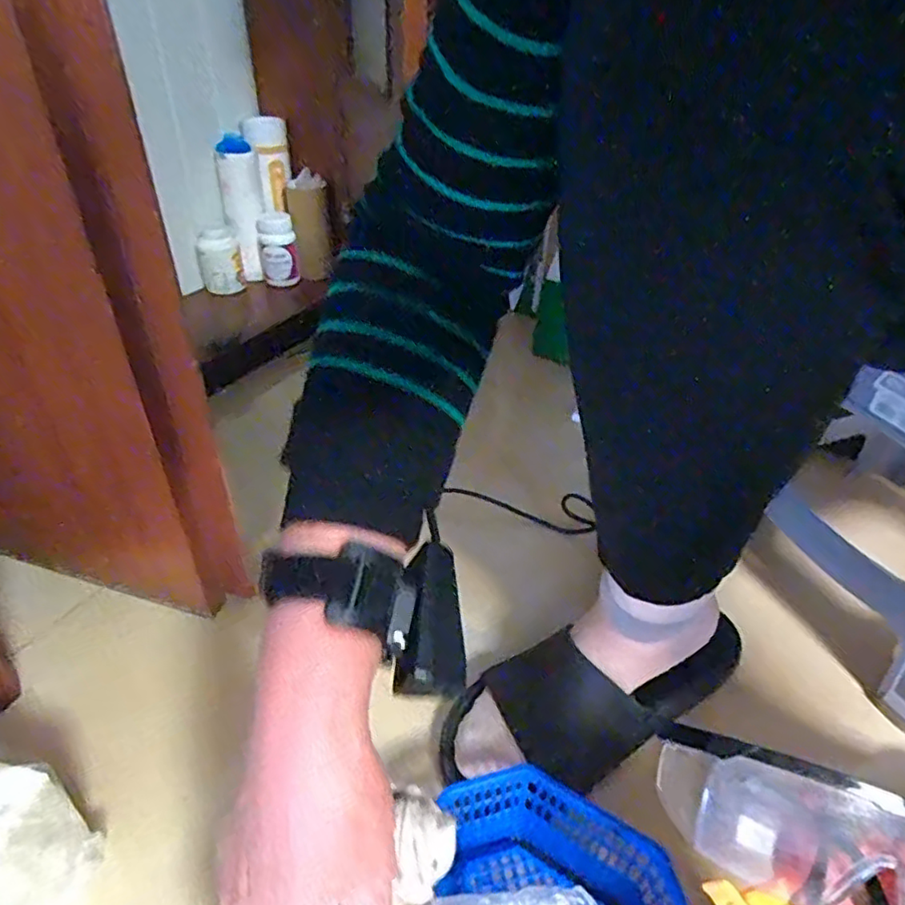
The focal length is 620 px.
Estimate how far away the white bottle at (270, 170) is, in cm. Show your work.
Edge pixels: (261, 115), (273, 212)
Physical size ≈ 16.5 cm
Apparent size = √((273 - 261)² + (212 - 115)²) = 98 px
Depth = focal length × physical size / apparent size = 620 × 16.5 / 98 = 104.4 cm
